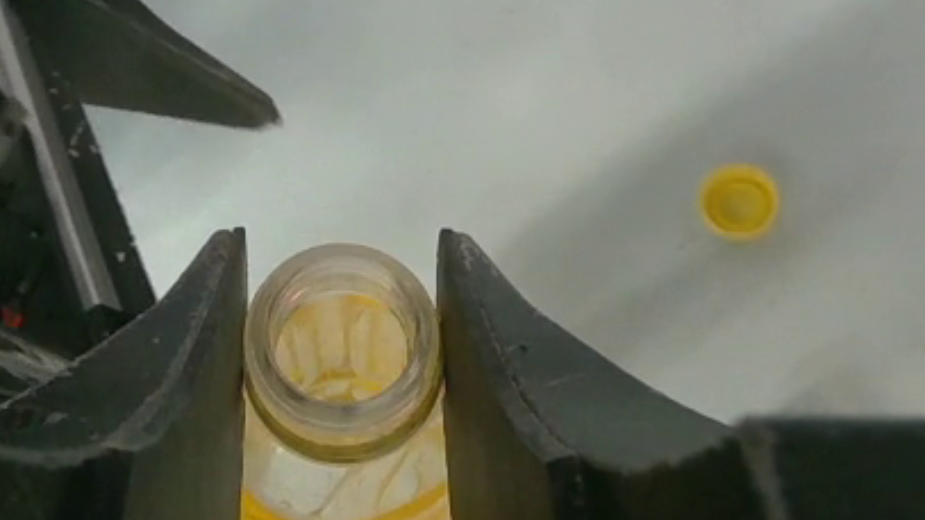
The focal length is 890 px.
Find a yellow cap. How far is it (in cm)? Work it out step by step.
Location: (737, 196)
Opposite edges: (701, 203), (778, 203)
Apparent span = 778 - 701 = 77 px
Physical span ~ 3.0 cm
Depth = focal length * physical span / apparent span = 890 * 3.0 / 77 = 34.7 cm
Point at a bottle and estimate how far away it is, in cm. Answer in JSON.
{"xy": [342, 514], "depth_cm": 15.9}
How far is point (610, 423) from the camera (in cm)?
7.3
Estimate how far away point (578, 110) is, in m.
0.420
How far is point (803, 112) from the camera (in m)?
0.374
